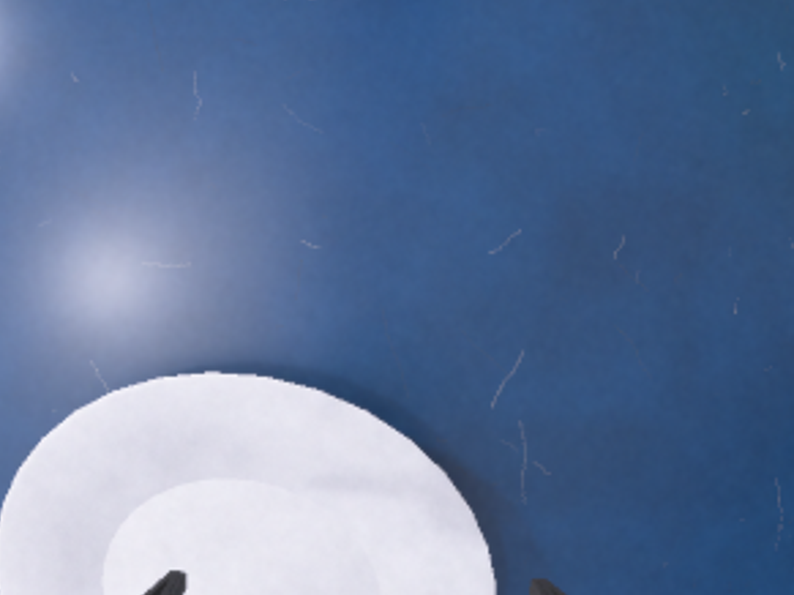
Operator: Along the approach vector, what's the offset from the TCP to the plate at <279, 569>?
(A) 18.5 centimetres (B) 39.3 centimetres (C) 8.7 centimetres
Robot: C
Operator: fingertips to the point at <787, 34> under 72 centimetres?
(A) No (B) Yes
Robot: B
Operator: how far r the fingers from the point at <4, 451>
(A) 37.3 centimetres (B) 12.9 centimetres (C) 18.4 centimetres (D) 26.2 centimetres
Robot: C
